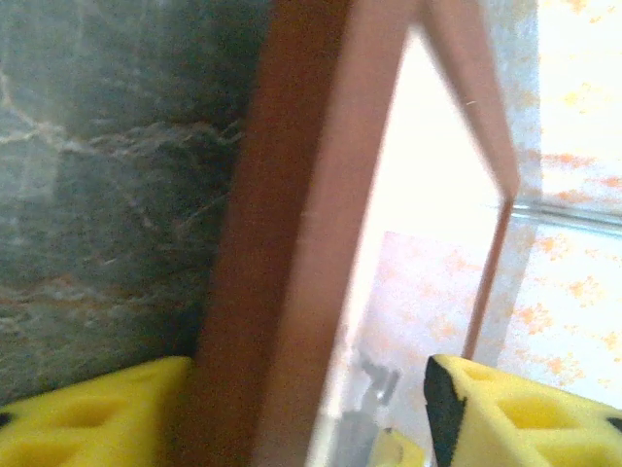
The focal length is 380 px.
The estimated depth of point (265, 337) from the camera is 0.069 metres.
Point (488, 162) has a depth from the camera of 0.252 metres.
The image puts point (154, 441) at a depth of 0.073 metres.
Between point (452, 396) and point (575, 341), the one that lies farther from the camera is point (575, 341).
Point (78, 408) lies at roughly 0.071 metres from the camera.
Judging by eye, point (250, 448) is 0.069 metres from the camera.
